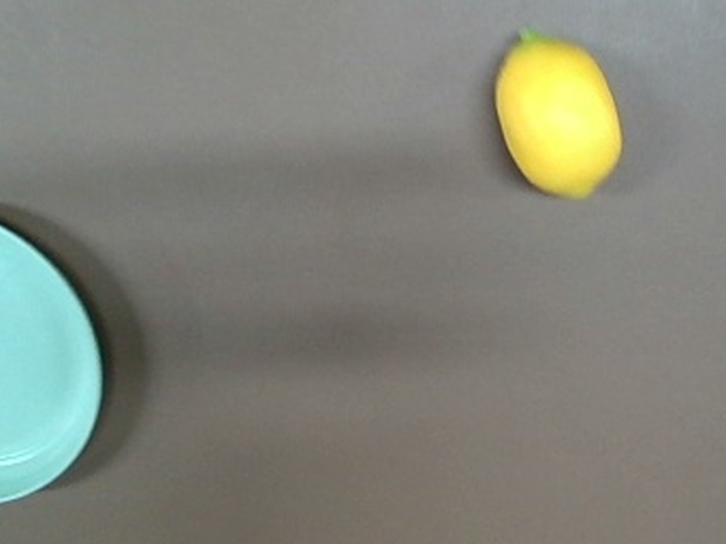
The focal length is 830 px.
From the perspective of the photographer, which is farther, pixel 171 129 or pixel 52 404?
pixel 52 404

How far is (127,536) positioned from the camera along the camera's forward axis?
0.58 metres

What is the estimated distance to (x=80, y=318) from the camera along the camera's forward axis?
52.9cm

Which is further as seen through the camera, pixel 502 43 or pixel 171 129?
pixel 171 129

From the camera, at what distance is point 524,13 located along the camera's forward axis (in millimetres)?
450

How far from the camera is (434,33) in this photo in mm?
461

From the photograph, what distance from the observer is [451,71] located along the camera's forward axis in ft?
1.53

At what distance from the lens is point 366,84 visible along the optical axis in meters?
0.48

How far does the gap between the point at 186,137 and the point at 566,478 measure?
1.029ft

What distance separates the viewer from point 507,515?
0.53m

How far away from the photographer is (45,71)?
19.96 inches

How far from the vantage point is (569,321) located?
1.603 ft

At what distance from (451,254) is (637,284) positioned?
0.368ft

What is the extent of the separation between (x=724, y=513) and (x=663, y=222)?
0.20 meters

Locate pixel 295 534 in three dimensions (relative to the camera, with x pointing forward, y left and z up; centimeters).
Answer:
(55.9, 4.4, -17.6)

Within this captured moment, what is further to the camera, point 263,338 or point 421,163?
point 263,338

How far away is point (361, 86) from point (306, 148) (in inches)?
1.92

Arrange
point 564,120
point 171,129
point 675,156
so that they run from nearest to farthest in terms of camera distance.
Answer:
point 564,120 < point 675,156 < point 171,129

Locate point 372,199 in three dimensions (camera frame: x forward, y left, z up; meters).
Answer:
(0.492, -0.007, 0.043)

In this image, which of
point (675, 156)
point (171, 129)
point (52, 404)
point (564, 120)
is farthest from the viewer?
point (52, 404)

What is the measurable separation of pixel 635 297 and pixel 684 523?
158mm

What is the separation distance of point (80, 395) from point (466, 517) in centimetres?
25.8

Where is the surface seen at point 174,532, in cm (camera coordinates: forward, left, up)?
(57.4, 12.5, -17.6)
